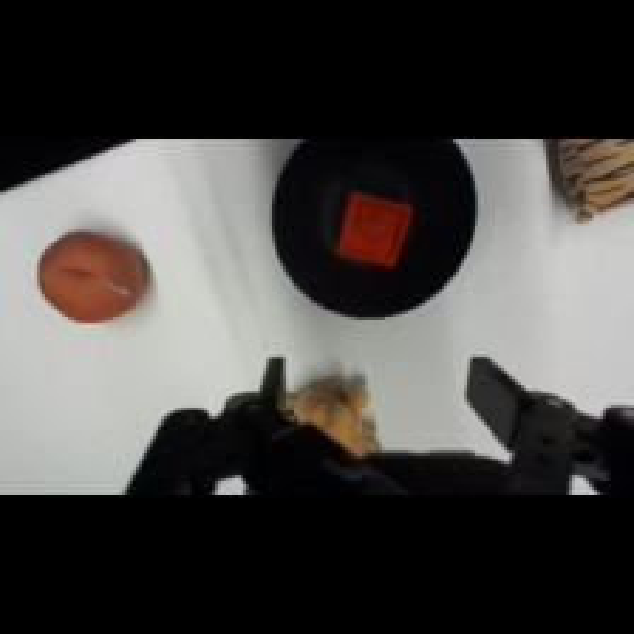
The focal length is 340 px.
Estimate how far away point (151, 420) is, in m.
0.438
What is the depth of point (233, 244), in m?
0.371
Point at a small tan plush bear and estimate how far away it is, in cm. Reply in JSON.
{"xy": [335, 411], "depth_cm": 34.9}
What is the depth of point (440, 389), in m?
0.403
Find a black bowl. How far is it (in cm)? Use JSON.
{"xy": [312, 193], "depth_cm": 34.2}
